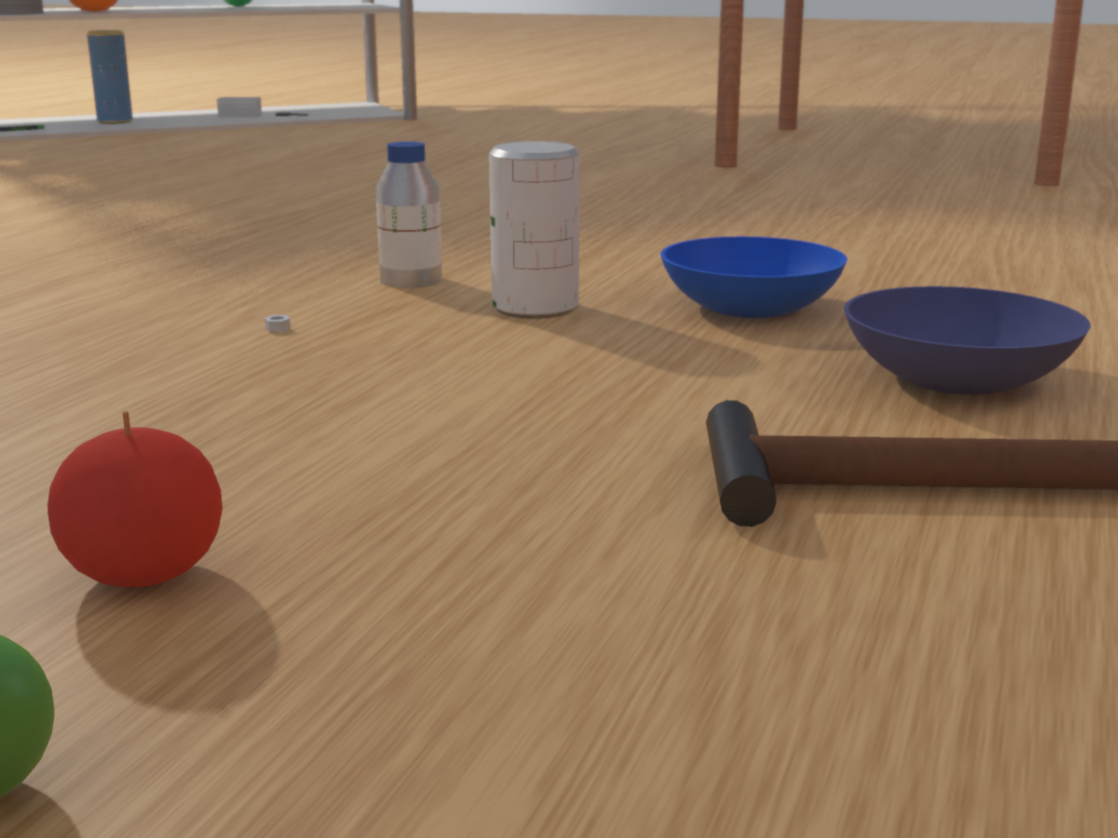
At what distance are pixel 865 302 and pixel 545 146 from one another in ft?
0.861

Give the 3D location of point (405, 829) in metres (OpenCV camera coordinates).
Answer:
(-0.048, 0.129, 0.419)

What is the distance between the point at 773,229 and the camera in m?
1.300

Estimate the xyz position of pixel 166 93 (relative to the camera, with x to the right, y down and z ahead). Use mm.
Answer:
(-730, -605, 2482)

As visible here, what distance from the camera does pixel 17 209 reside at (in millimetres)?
1396

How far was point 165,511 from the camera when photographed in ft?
1.795

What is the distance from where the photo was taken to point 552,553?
1.997ft

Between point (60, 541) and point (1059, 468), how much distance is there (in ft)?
1.544

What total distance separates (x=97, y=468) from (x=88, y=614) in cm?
6.1

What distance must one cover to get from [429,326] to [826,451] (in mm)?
386

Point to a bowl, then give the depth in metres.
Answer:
(964,327), 0.900 metres

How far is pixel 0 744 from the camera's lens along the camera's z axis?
40.8 cm

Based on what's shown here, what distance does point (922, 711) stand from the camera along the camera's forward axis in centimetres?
48.3

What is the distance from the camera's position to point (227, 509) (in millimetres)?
656

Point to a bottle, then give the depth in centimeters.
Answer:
[408, 219], 105.9 centimeters

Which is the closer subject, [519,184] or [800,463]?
[800,463]

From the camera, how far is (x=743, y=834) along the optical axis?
0.417 meters

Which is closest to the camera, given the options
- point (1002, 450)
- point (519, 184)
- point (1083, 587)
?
point (1083, 587)

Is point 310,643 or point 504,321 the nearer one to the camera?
point 310,643
